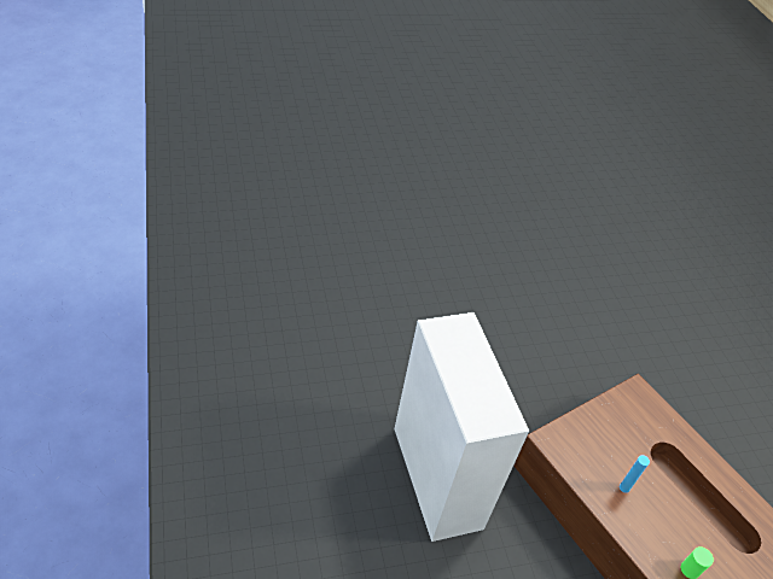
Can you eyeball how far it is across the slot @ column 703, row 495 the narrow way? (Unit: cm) About 2.3 centimeters
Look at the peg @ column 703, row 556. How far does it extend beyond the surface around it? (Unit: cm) About 1.9 centimeters
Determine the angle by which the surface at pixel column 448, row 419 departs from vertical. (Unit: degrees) About 0 degrees
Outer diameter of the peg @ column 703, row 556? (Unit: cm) About 1.2 centimeters
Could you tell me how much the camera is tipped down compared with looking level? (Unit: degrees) About 47 degrees
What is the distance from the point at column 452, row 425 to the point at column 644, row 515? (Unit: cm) About 15.4 centimeters
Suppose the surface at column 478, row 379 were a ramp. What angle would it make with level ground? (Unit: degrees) About 0 degrees
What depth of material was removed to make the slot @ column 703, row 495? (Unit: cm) About 1.4 centimeters
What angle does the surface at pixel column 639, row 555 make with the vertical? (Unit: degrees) About 89 degrees
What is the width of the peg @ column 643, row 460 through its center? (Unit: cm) About 0.7 centimeters
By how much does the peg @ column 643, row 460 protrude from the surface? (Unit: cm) About 3.5 centimeters
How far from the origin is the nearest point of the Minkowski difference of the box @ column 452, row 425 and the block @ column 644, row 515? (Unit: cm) About 3.9 centimeters
